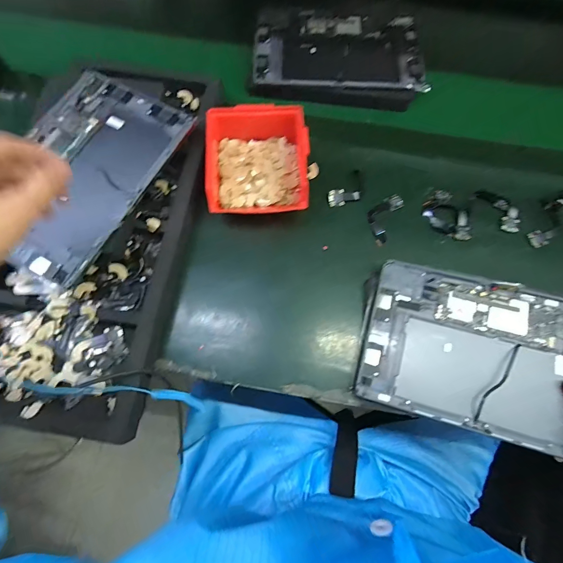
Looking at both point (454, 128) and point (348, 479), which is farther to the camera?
point (454, 128)

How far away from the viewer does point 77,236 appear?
1.232 feet

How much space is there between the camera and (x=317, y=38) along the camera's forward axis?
1.684 feet

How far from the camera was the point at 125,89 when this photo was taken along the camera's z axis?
42.7cm

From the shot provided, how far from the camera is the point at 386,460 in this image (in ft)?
1.502

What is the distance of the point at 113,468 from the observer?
0.941 m

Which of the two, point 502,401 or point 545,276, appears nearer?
point 502,401

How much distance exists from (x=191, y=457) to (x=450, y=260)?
0.475 meters

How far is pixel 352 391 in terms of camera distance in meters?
0.373

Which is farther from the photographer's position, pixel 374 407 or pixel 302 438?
pixel 302 438

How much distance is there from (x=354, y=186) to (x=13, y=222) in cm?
37.9

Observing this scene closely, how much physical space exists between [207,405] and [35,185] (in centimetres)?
40.3

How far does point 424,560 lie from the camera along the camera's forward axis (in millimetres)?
263

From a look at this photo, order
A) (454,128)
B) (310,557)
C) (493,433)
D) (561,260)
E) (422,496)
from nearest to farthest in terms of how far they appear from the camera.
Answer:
(310,557) → (493,433) → (422,496) → (561,260) → (454,128)

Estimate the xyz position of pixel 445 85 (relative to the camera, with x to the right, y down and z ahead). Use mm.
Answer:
(306, -366, 618)

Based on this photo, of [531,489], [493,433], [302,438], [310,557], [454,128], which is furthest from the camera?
[531,489]

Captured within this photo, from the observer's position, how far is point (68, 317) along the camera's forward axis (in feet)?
1.255

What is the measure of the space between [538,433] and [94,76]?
0.681 meters

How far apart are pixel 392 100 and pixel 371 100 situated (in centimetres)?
3.0

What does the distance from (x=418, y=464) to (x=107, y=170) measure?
0.571 meters

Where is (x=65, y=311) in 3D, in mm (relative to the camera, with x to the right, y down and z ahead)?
(-251, 35, 385)

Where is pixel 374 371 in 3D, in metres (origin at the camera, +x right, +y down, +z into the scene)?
(0.105, 0.102, 0.373)

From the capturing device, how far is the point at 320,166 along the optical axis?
18.33 inches
